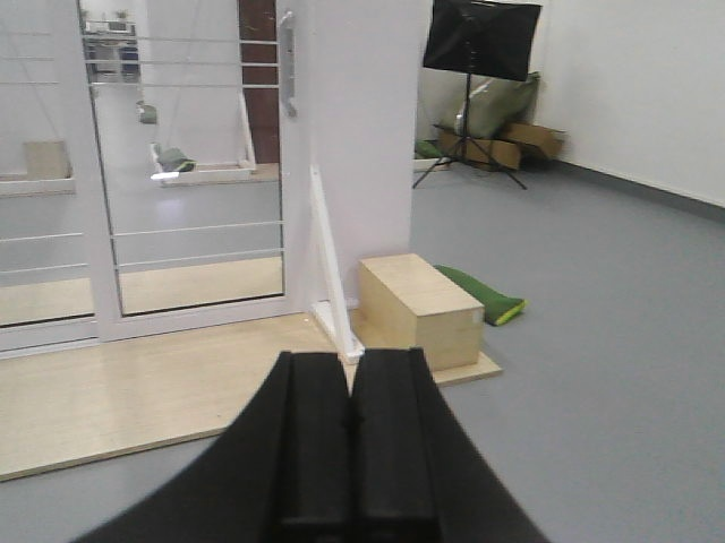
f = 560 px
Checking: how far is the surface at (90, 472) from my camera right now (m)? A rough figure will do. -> It's 1.33 m away.
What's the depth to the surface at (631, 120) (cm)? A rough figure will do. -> The surface at (631, 120) sits about 381 cm away.
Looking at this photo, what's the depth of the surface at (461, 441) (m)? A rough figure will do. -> It's 0.11 m away.
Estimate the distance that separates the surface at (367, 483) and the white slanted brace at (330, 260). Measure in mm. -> 1760 mm or so.
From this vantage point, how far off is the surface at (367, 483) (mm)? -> Looks like 91 mm.
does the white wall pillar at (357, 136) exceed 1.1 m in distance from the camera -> Yes.
